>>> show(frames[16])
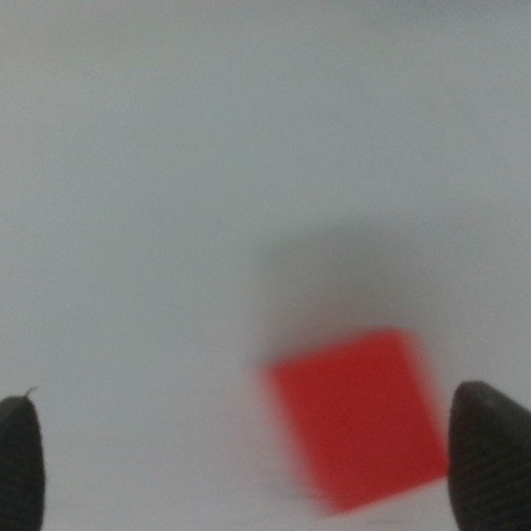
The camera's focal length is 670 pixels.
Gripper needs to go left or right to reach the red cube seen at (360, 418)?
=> Right
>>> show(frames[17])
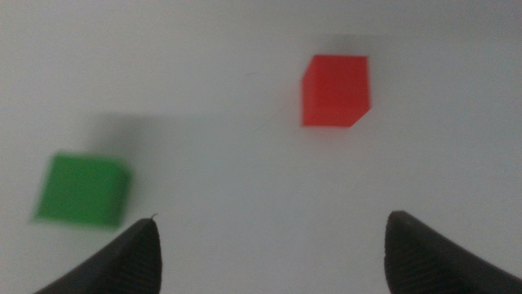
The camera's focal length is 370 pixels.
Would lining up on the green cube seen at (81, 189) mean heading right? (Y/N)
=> N
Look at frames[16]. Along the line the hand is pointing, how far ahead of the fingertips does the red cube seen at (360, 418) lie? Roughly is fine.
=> Approx. 103 millimetres
